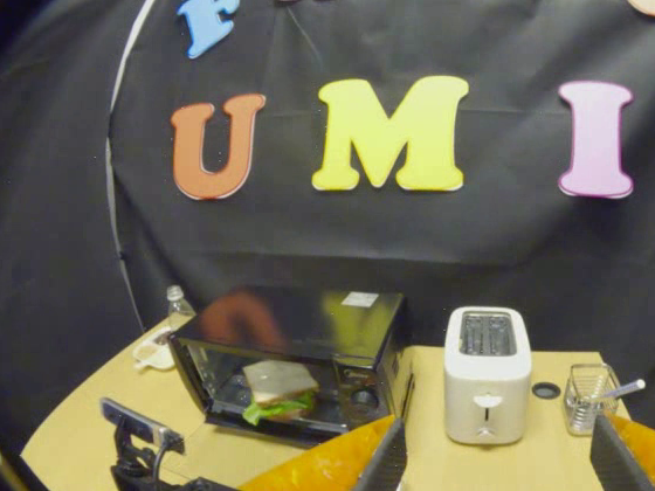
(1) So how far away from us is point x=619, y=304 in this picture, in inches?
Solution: Depth: 25.3 in.
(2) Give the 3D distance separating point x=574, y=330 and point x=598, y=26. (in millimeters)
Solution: My estimate is 834 mm.
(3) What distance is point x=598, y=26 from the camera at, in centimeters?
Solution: 55.4 cm from the camera.
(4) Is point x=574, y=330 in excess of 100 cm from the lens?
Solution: No
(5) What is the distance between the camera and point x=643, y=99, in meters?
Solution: The depth is 0.537 m.
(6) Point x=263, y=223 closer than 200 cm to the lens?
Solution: Yes
